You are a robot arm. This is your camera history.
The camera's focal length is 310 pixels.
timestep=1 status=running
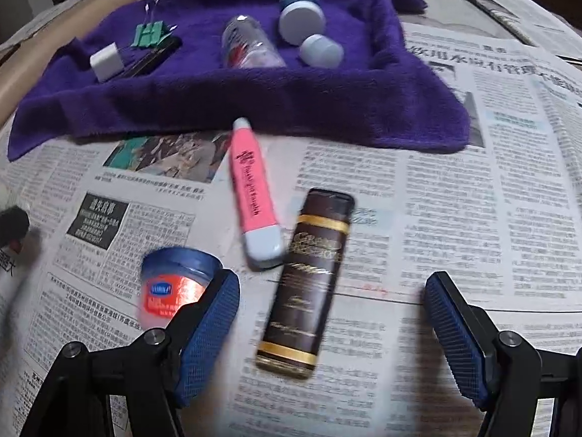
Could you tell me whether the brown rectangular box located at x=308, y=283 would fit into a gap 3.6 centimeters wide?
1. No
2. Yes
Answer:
2. Yes
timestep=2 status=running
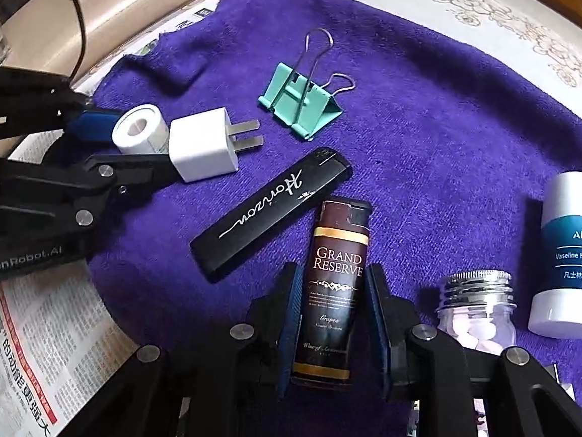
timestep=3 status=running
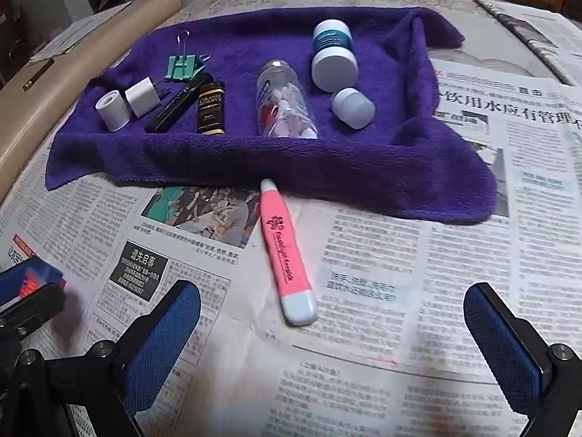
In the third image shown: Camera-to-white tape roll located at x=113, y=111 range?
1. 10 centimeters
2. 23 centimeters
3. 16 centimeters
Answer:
2. 23 centimeters
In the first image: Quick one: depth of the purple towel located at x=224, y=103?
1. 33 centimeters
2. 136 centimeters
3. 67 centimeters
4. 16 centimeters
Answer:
4. 16 centimeters
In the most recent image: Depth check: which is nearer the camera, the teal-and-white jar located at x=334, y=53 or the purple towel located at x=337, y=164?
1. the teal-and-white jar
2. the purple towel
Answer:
2. the purple towel
